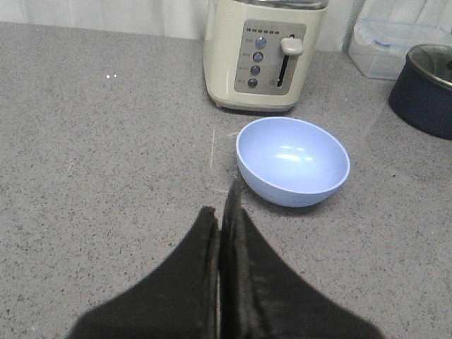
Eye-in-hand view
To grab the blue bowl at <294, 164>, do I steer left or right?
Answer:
Confirmed: right.
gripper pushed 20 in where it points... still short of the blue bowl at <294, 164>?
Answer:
no
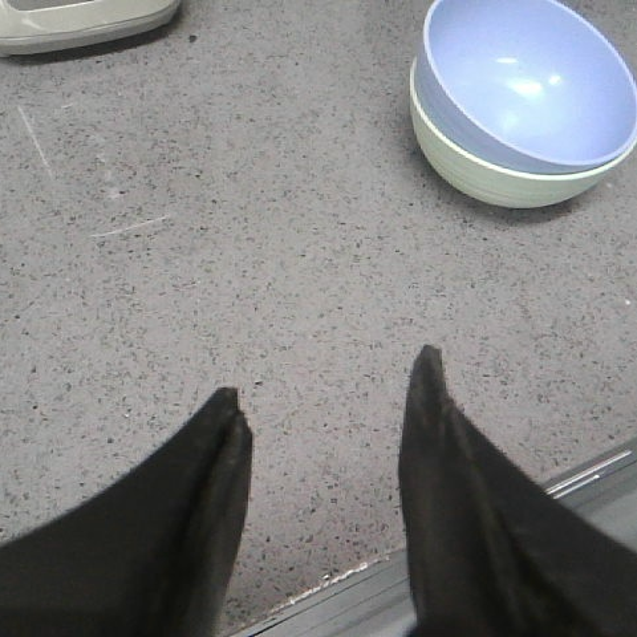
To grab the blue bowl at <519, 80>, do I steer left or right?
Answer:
Confirmed: right.
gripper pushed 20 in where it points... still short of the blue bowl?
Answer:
no
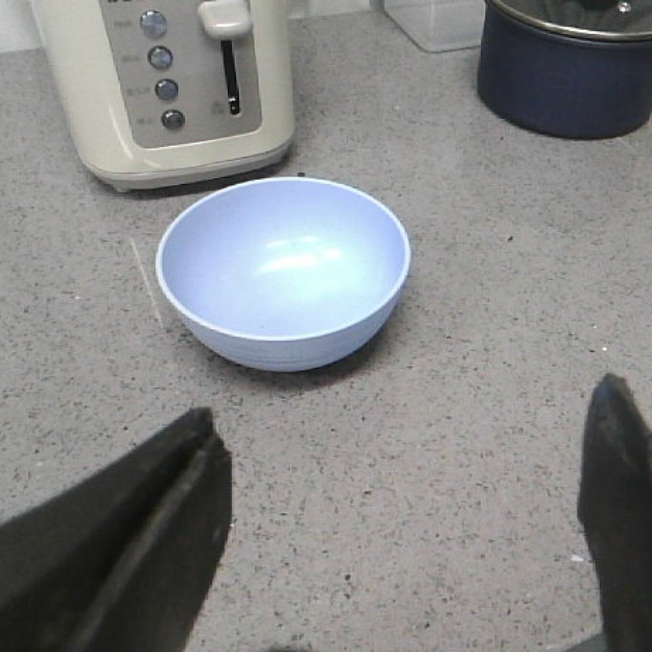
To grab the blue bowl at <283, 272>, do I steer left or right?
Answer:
Confirmed: left.
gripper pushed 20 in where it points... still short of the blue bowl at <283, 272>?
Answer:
no
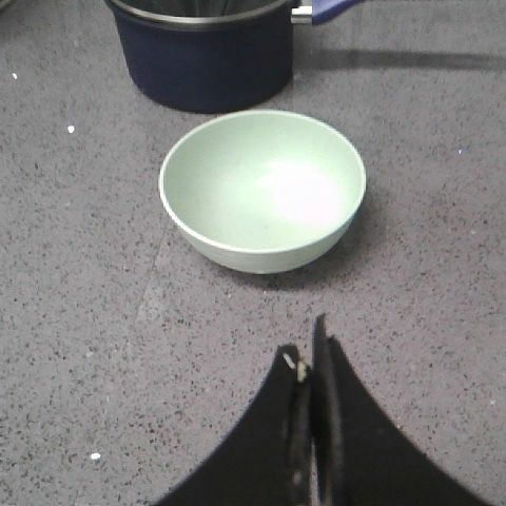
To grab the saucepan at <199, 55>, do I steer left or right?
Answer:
Confirmed: left.
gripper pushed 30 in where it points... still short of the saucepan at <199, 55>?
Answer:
no
